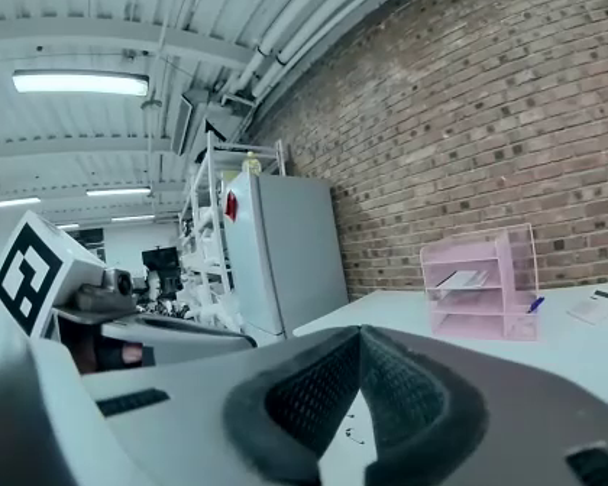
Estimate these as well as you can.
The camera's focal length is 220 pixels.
- Tell me which of the point at column 362, row 235 and the point at column 491, row 198 is more distant from the lens.
- the point at column 362, row 235
- Say the depth of the point at column 254, row 70. (Unit: cm)
- 143.8 cm
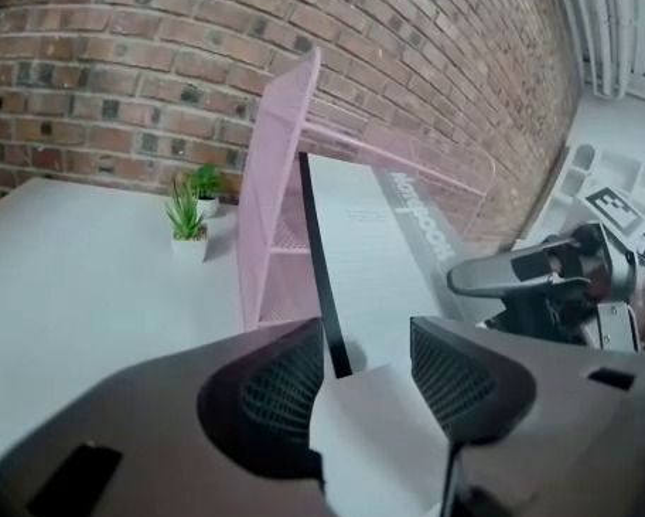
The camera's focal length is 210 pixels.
- Tell me which of the point at column 341, row 75 and the point at column 183, row 292 is more distant from the lens.
- the point at column 341, row 75
- Say the depth of the point at column 183, row 191. (Unit: cm)
- 45.2 cm
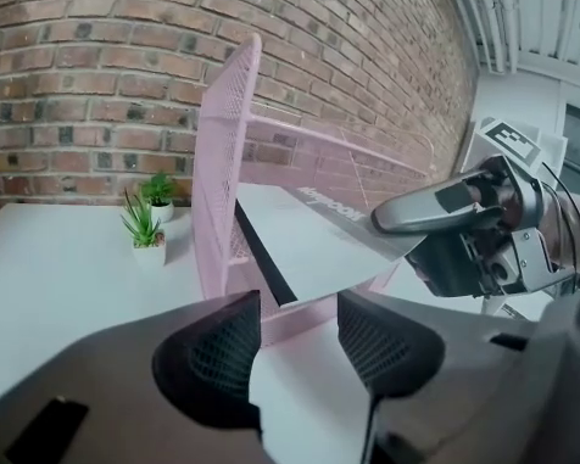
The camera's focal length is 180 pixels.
- Tell me which of the point at column 226, row 235 and the point at column 321, row 88 is more distant from the lens.
- the point at column 321, row 88
- Say the depth of the point at column 425, row 202. (Unit: cm)
- 10.7 cm
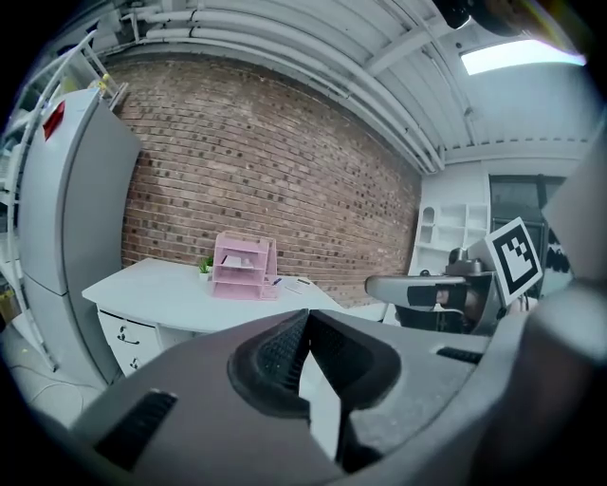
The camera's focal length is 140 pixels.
- Tell me which of the point at column 209, row 144 and the point at column 340, row 280 is more distant from the lens.
- the point at column 340, row 280
- Say the depth of the point at column 226, row 271. (Unit: cm)
- 63.0 cm
